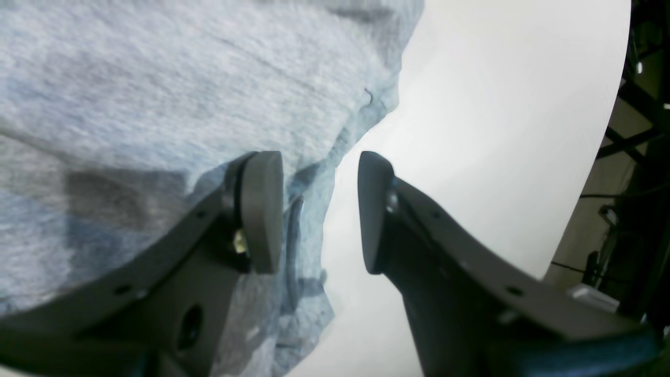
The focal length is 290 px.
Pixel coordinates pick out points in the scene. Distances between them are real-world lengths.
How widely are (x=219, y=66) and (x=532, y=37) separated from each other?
255 millimetres

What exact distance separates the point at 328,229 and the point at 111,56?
0.138m

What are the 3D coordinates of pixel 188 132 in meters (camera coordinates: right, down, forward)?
(-0.065, -0.025, 0.127)

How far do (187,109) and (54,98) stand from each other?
46 mm

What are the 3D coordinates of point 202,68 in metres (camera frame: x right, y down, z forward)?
(-0.060, -0.055, 0.129)

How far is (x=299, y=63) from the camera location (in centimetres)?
14.4

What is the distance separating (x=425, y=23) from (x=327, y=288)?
190 mm

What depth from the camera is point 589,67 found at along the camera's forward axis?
0.292 metres

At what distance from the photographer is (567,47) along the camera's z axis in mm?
267

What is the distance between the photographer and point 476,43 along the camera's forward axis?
0.696ft

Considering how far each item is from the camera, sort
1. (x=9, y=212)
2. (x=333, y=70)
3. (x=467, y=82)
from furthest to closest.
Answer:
(x=467, y=82)
(x=333, y=70)
(x=9, y=212)

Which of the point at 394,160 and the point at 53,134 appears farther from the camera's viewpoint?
the point at 394,160

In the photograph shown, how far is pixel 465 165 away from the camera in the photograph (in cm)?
23.7

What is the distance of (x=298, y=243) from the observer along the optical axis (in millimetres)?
171

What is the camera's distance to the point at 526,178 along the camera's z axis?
0.282 m

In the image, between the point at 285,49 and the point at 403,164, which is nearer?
the point at 285,49

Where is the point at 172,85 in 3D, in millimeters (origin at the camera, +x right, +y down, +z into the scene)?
(-71, -46, 126)

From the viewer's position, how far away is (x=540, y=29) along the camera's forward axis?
0.244m

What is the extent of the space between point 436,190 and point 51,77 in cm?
22.8

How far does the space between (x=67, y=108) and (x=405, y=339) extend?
27.1cm

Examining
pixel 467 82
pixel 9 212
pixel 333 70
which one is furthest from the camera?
pixel 467 82

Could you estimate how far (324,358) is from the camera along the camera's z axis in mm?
213

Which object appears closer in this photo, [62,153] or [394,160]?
[62,153]
